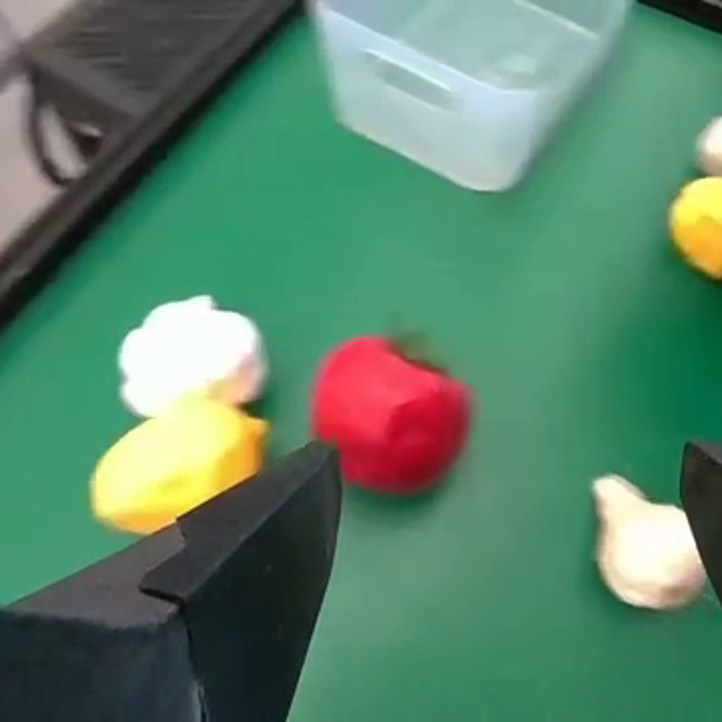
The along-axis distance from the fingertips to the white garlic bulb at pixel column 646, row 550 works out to one hundred twenty-seven millimetres.
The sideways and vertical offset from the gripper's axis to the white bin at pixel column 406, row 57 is thirty-six millimetres to the left and ninety-two millimetres up.
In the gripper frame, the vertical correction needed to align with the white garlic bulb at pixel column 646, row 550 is one hundred five millimetres down.
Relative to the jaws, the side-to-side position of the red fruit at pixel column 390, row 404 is thirty-six millimetres to the left.
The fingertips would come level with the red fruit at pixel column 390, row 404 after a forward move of one hundred thirty-nine millimetres.
